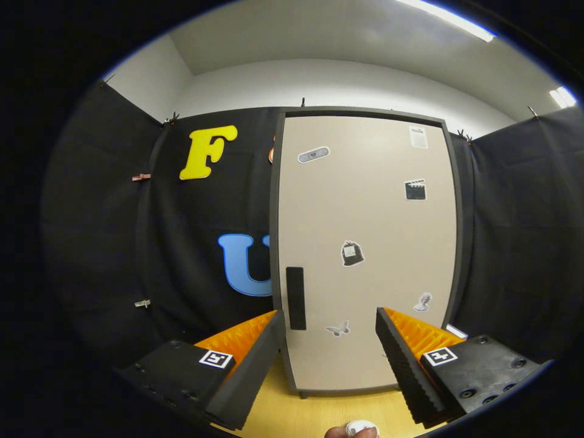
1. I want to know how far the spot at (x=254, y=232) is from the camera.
793 mm from the camera.
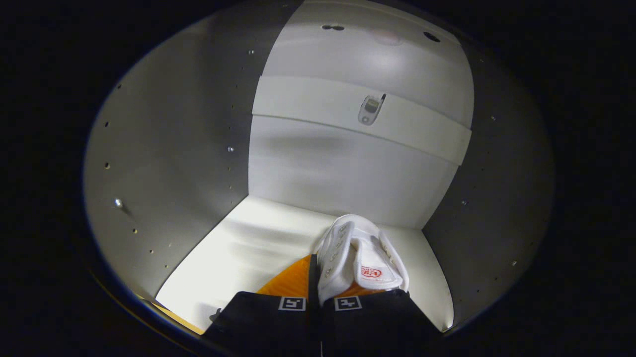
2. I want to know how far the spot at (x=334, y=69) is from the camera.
165 mm from the camera.
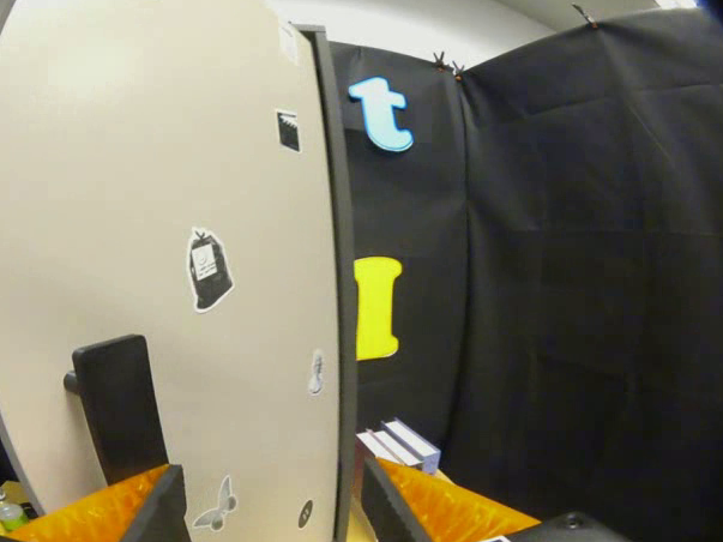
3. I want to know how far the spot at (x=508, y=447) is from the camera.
863 mm from the camera.
